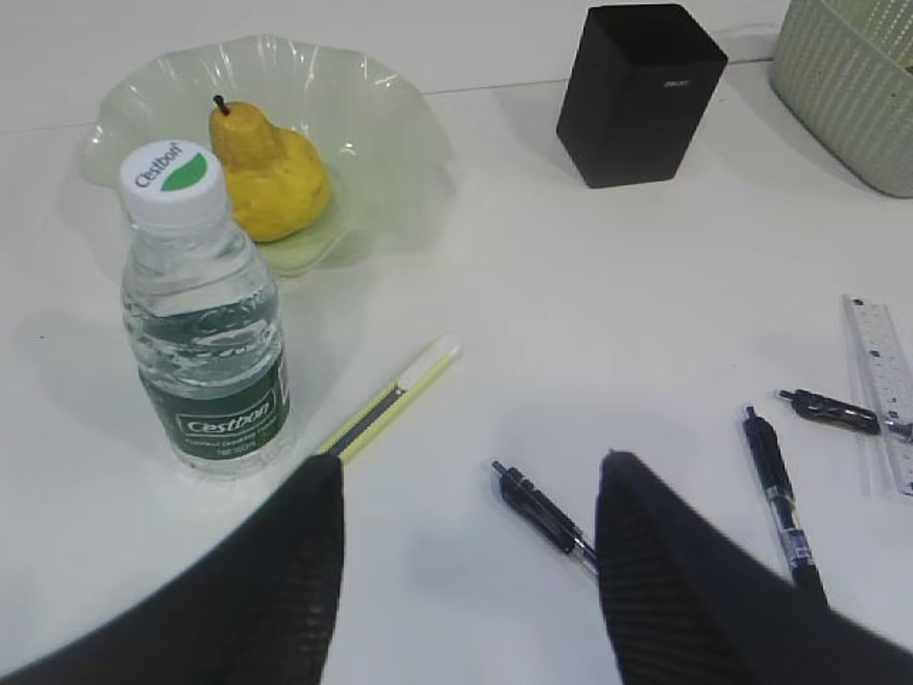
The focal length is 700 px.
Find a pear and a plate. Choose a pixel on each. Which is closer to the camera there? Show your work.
Pear: pixel (273, 171), depth: about 41.1 cm
Plate: pixel (387, 114), depth: about 49.0 cm
Compare the depths: 41.1 < 49.0
Answer: pear
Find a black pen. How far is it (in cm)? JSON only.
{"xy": [542, 514], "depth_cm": 35.2}
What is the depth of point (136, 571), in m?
0.32
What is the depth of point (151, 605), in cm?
7.5
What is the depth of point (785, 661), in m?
0.06
